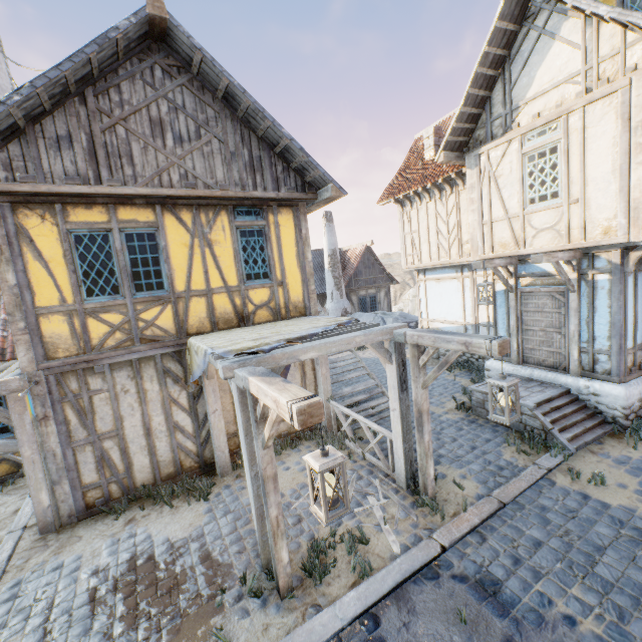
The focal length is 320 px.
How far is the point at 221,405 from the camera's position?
6832 millimetres

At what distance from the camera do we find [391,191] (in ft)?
45.0

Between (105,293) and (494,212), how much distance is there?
9508 millimetres

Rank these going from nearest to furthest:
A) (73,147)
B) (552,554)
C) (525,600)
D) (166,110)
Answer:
1. (525,600)
2. (552,554)
3. (73,147)
4. (166,110)

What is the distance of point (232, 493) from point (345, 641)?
11.4 feet

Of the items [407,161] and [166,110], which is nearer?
[166,110]

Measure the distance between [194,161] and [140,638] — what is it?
748 cm

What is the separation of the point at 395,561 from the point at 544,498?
2.84m

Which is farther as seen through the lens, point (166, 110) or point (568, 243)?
point (568, 243)

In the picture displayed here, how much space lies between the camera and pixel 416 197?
12.6 m

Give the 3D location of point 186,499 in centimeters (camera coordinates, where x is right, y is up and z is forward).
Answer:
(-259, -342, 616)

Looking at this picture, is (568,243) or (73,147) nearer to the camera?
(73,147)

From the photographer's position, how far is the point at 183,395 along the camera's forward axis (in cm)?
685

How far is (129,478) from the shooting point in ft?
21.0

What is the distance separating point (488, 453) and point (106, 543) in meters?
7.27

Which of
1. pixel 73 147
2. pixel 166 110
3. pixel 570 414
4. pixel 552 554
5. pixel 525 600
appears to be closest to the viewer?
pixel 525 600

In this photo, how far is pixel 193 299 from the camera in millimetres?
6812

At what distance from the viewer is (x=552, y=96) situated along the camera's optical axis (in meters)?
7.30

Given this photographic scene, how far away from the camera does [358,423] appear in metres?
8.52

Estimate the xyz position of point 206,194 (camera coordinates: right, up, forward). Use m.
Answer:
(-2.34, 2.58, 6.54)

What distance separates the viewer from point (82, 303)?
587 centimetres

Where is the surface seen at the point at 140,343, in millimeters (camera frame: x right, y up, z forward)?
(-3574, -448, 6371)

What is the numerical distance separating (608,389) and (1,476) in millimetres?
14177
